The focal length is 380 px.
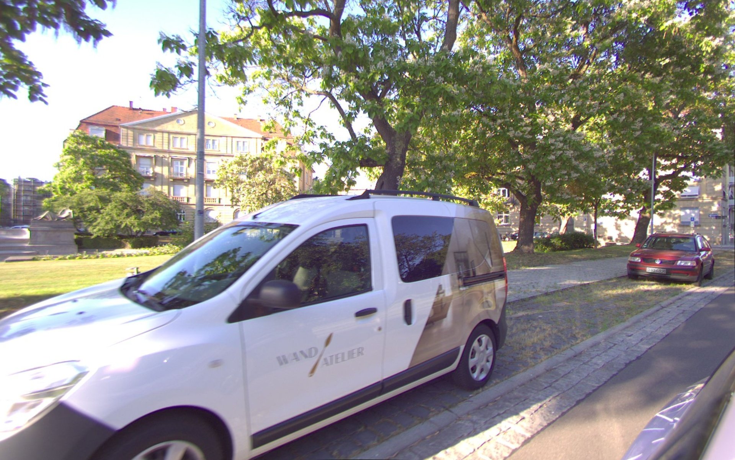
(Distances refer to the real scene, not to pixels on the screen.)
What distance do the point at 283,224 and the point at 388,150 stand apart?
8.85 m

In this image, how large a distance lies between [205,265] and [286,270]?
1.38m

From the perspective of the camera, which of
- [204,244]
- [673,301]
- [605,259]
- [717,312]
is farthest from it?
[605,259]

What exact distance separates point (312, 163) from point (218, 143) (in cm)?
5885

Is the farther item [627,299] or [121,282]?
[627,299]

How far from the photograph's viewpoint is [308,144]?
13391mm

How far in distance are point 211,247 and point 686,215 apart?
61409mm

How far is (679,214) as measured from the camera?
48.3 meters

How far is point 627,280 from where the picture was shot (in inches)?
433

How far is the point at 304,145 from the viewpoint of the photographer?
14519mm

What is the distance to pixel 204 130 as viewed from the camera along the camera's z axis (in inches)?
246

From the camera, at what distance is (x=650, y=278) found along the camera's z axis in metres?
11.6

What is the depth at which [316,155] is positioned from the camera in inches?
558

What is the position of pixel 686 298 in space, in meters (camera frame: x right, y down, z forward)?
(7.20, 1.54, 8.43)

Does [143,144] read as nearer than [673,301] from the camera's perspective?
No

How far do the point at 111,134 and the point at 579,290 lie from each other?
7285 centimetres

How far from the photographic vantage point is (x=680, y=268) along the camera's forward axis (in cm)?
1043

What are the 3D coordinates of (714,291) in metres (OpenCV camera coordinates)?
(8.73, 1.56, 9.42)

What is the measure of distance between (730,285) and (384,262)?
12346mm

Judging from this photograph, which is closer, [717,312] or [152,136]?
[717,312]

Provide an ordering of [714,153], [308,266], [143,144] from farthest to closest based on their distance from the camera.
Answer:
[143,144], [714,153], [308,266]

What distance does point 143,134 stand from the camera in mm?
64183

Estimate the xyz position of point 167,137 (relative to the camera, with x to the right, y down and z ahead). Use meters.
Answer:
(-33.55, -14.63, 65.45)
